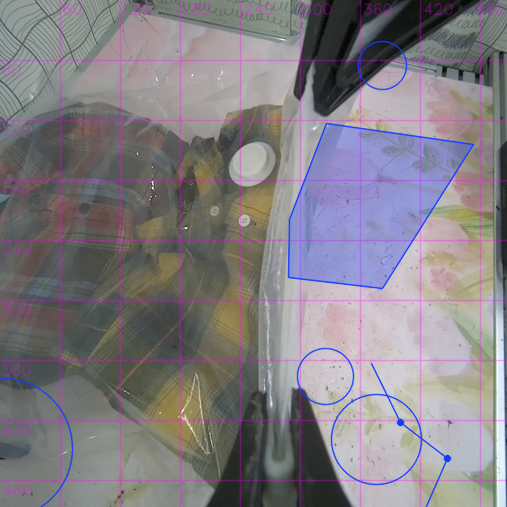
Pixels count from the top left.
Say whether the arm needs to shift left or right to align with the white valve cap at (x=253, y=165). left
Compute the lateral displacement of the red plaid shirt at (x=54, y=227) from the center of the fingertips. 25.4 centimetres left
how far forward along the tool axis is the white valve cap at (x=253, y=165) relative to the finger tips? 24.3 centimetres
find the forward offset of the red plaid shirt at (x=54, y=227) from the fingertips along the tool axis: 23.3 centimetres
